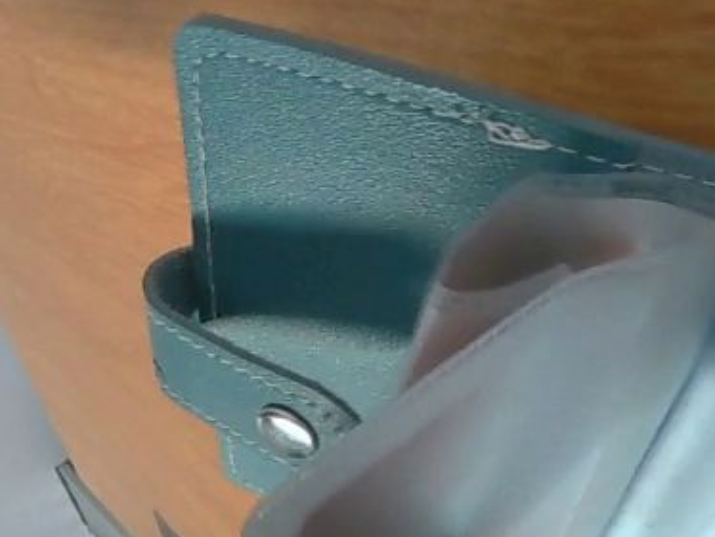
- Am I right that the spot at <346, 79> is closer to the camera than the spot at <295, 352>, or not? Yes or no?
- Yes.
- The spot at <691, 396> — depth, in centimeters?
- 9.5 cm.
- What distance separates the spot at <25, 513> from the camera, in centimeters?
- 72.0 cm.
